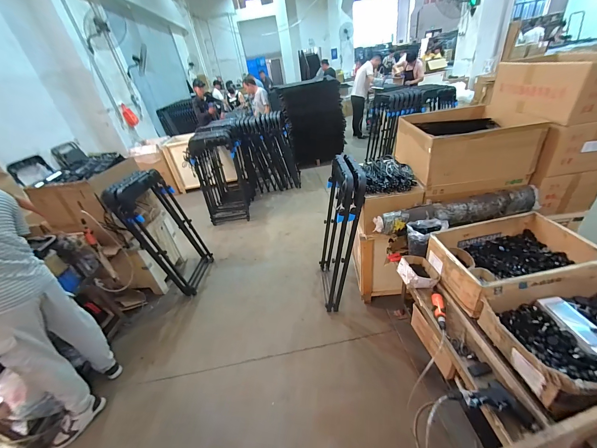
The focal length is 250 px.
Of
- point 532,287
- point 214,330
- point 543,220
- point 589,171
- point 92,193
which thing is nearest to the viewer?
point 532,287

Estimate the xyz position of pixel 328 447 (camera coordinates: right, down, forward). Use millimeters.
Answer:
(157, 1169, 1330)

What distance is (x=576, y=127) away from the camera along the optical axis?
1.226 meters

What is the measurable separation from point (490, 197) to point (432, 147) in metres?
0.428

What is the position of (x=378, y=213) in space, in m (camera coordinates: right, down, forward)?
(0.461, -0.060, 1.454)

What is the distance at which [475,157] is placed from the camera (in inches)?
51.67

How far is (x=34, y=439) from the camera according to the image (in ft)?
4.603

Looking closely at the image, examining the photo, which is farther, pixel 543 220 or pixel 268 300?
pixel 268 300

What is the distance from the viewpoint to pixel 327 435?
1367mm

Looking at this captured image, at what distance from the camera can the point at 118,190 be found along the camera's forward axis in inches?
70.46

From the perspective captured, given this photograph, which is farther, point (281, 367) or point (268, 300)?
point (268, 300)

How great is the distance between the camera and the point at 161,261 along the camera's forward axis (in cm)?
213.3

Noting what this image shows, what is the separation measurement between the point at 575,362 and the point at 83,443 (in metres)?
2.314

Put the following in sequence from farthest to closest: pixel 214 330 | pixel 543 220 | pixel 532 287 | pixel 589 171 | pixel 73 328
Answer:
pixel 214 330
pixel 73 328
pixel 589 171
pixel 543 220
pixel 532 287

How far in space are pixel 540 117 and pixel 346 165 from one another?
3.338 feet

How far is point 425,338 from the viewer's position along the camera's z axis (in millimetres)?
1445

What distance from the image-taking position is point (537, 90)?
1.312 metres

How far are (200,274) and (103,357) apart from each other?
1.019 m

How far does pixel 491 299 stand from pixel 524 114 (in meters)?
1.160

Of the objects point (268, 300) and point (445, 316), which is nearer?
point (445, 316)

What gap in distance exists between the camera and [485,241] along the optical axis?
1.260 meters

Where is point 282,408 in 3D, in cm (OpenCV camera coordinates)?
(-9.3, 107.0, 146.9)

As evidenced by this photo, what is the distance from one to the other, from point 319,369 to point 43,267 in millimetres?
1627
